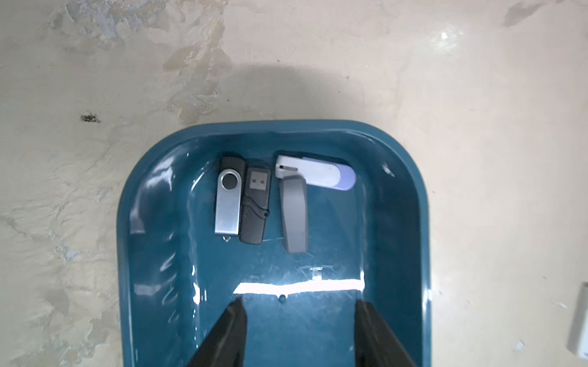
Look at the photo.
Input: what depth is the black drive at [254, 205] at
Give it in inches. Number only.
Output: 8
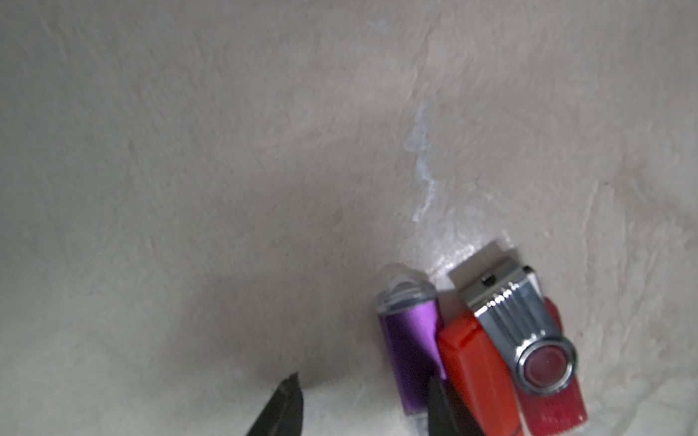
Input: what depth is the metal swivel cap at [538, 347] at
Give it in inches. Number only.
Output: 4
